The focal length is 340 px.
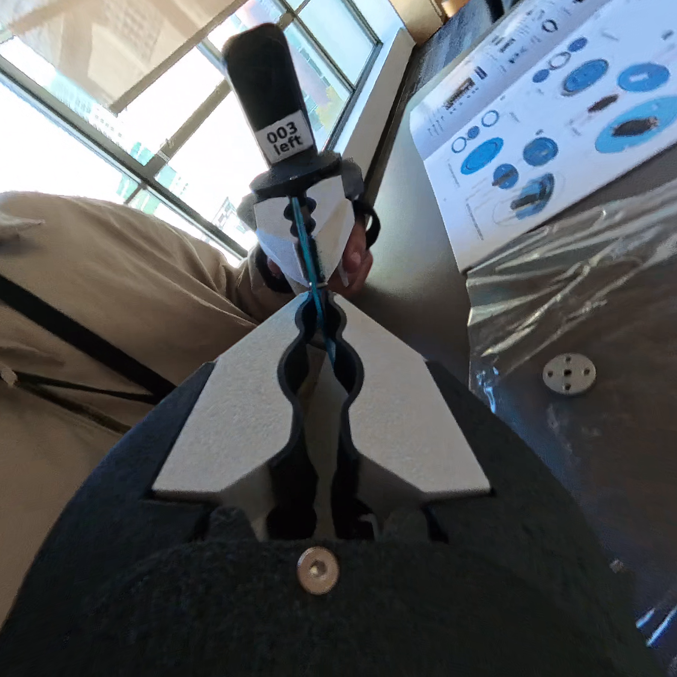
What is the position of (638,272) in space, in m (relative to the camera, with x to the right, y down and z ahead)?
(0.138, -0.031, 0.165)

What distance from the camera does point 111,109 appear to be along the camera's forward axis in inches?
63.60

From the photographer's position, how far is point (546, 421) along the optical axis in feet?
0.524

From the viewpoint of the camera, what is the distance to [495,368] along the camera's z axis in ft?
0.631

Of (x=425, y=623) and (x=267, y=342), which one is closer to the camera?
(x=425, y=623)

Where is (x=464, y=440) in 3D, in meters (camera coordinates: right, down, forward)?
(0.026, 0.022, 0.075)

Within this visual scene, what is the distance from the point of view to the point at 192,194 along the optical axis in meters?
2.063

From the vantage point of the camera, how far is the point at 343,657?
4.2 centimetres

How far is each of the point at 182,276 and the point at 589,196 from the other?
0.362 m

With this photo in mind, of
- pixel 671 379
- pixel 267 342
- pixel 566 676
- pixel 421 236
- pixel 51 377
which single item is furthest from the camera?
pixel 421 236

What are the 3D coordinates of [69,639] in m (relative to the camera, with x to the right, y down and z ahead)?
(-0.034, 0.038, 0.042)

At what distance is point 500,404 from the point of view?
7.04 inches

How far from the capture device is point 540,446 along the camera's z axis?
156 mm

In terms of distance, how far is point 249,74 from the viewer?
0.220 m

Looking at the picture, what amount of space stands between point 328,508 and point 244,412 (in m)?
0.172

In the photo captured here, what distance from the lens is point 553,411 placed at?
15.9 centimetres

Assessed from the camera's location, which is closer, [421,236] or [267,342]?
[267,342]

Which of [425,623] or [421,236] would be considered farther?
[421,236]

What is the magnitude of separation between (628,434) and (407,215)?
281 millimetres

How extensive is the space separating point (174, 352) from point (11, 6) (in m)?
2.251

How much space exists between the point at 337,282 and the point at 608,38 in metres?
0.278

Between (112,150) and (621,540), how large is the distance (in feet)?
7.350

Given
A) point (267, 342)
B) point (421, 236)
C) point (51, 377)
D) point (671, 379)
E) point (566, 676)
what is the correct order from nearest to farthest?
point (566, 676), point (267, 342), point (671, 379), point (51, 377), point (421, 236)
